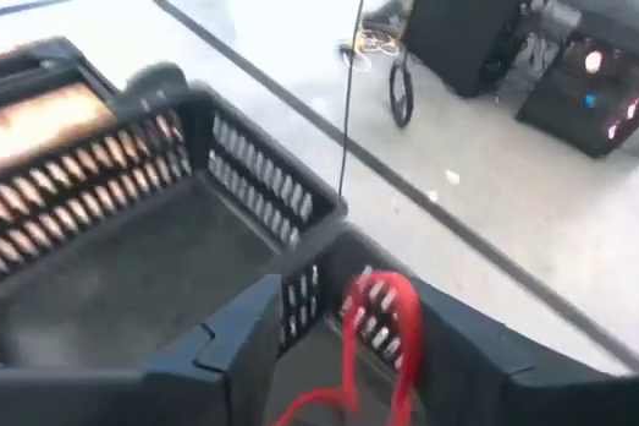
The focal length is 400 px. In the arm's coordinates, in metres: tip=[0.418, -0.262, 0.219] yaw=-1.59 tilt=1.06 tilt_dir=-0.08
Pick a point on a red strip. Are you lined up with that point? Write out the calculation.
Red strip: pixel (341, 397)
Where the gripper would land if lowered vertically: (311, 387)
Offset right in the image ≈ 0.013 m
Offset up in the image ≈ -0.003 m
Image right, in the arm's axes = (cos(yaw), sin(yaw)) = (cos(-1.59), sin(-1.59)) = (-0.019, -1.000)
Image up, in the arm's axes = (-sin(yaw), cos(yaw)) = (1.000, -0.019)
Move = offset right × image right + offset up × image up = 0.013 × (-0.019, -1.000) + (-0.003) × (1.000, -0.019) = (-0.003, -0.013) m
Goal = tip + move = (0.418, -0.262) + (-0.003, -0.013) = (0.415, -0.275) m
Distance to move = √((-0.003)² + (-0.013)²) = 0.013 m
Lined up (within 0.02 m)? 0.013 < 0.02, so yes
